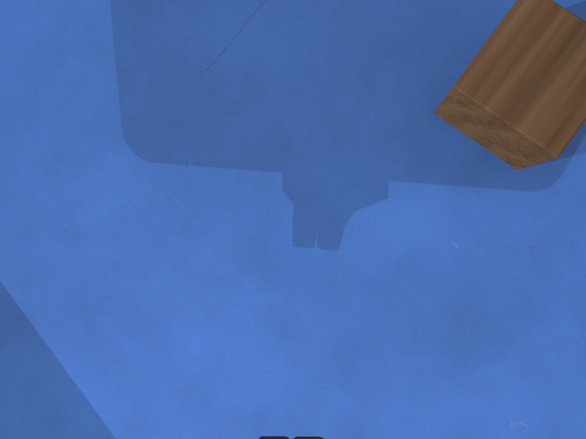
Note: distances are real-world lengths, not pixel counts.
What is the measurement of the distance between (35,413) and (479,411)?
7.80 inches

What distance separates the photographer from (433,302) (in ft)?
0.703

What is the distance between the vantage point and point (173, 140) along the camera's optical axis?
0.227 metres

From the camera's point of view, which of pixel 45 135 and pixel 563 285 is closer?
pixel 563 285

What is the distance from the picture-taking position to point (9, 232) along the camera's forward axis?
0.235 metres

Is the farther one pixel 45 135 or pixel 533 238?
pixel 45 135

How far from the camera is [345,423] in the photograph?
21.8 centimetres

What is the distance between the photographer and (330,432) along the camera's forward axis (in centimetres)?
21.9

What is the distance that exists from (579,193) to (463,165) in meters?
0.048

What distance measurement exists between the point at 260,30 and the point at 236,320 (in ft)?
0.421

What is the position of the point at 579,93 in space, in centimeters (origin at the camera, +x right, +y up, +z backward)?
(9.6, 4.2, -16.9)

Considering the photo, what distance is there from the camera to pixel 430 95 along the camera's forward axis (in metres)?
0.215

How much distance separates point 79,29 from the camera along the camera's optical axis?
0.232 m

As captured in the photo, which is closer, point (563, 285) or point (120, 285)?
point (563, 285)

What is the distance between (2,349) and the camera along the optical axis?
0.235 metres

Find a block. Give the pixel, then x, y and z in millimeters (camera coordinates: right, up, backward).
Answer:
[523, 85], at (78, 45, -171)

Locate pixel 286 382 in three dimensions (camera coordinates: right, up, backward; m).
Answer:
(-0.003, -0.071, -0.221)

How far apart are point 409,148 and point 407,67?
3.4 cm
